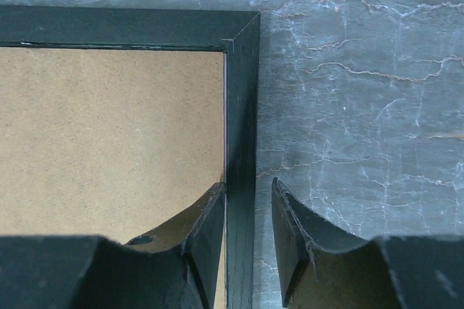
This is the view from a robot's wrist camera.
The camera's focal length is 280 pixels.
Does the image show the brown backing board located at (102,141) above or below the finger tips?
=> above
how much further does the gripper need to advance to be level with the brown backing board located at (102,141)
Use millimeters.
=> 16mm
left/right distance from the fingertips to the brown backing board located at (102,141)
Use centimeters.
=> 7.6cm to the left
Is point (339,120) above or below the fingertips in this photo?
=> above
